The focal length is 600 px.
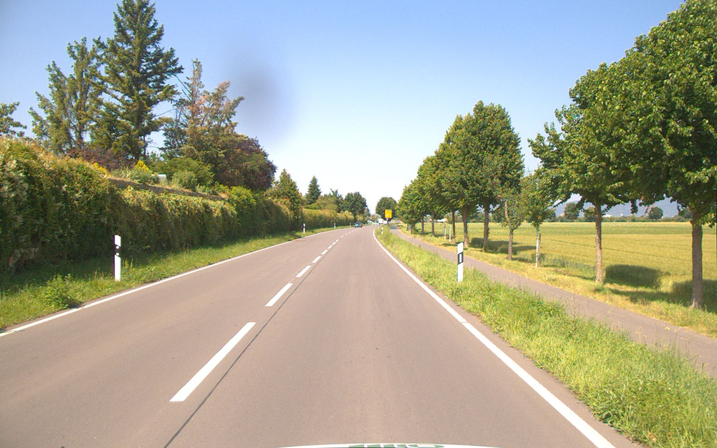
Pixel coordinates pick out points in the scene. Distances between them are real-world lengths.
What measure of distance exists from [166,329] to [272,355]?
2.37 metres

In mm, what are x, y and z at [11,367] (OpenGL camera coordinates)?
(-3817, -1513, -6513)

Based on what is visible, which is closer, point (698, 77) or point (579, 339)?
point (579, 339)

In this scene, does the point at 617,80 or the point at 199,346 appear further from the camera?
the point at 617,80

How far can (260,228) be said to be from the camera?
149 ft

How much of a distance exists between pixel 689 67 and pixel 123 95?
34996 mm

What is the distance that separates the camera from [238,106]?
133ft

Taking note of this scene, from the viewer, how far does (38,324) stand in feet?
30.0

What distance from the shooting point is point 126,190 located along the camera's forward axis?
1944cm

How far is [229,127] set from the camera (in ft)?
147

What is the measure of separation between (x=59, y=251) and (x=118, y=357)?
987 centimetres

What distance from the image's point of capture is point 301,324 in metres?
9.03

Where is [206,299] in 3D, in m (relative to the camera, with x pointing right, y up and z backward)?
(-3.11, -1.49, -11.88)

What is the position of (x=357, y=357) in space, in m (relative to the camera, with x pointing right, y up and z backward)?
(-0.08, -1.49, -6.84)

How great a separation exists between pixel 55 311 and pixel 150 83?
35.3 metres

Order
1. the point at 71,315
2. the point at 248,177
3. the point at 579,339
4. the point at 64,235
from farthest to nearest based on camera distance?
1. the point at 248,177
2. the point at 64,235
3. the point at 71,315
4. the point at 579,339

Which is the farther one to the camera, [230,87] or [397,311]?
[230,87]

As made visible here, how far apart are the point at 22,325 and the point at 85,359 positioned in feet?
10.5

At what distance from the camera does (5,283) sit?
38.7 ft

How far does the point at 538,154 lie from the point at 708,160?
10743 mm

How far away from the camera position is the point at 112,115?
36.4 m

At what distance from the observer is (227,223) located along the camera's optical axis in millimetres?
32575

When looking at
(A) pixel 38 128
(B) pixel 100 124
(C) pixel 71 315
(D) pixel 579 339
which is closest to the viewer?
(D) pixel 579 339
